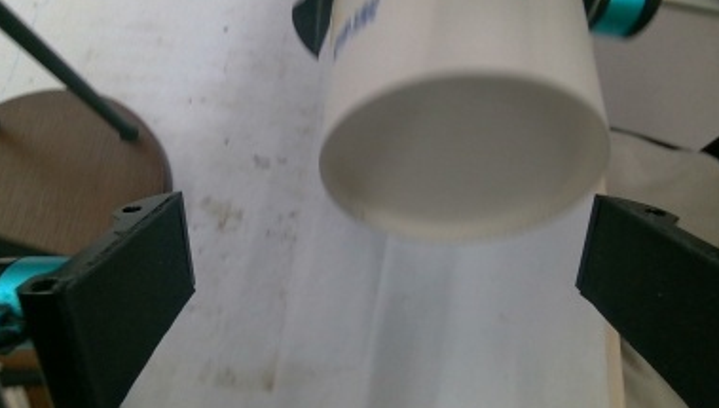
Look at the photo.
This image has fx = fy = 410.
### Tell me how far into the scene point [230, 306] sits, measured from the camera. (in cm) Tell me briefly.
The estimated depth of point [230, 306] from the camera is 17.4 cm.

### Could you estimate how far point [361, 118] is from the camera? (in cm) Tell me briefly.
Point [361, 118] appears at a camera distance of 6.8 cm.

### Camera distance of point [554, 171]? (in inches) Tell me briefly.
Looking through the camera, point [554, 171] is about 3.2 in away.

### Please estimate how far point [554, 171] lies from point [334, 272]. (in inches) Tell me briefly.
The straight-line distance between point [554, 171] and point [334, 272] is 4.7 in.

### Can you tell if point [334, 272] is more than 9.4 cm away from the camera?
yes

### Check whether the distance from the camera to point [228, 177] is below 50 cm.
yes

